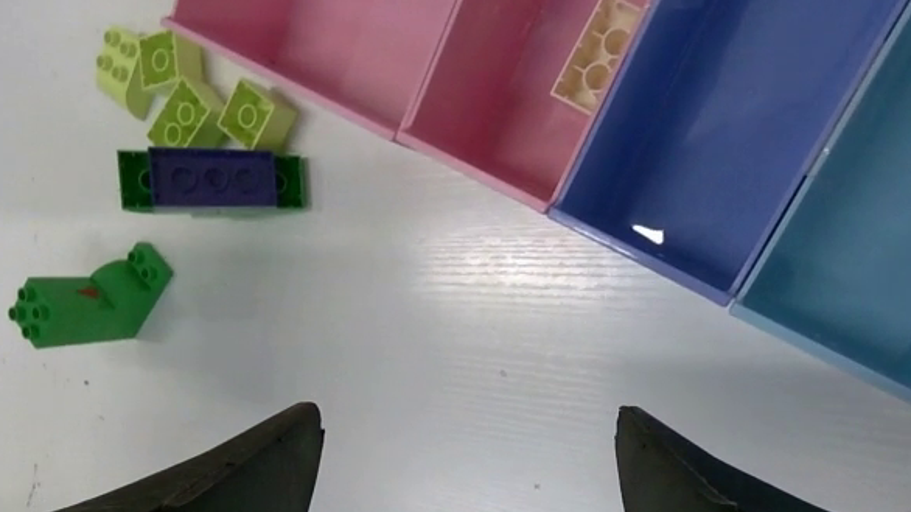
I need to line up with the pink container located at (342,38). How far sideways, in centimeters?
7.9cm left
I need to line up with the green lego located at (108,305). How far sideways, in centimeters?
24.4cm left
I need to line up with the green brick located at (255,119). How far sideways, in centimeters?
12.9cm left
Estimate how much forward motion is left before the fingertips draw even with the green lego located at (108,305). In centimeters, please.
approx. 18.9cm
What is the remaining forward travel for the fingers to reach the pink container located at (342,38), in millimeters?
approx. 268mm
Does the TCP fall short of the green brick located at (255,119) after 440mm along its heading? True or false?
false
